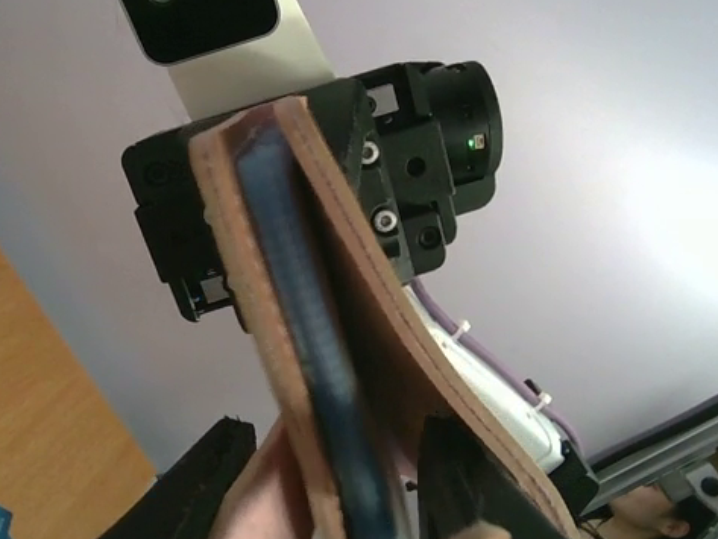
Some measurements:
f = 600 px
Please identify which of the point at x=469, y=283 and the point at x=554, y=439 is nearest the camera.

the point at x=554, y=439

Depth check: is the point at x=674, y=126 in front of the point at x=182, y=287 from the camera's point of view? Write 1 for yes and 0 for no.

0

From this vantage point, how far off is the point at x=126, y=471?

70.7 cm

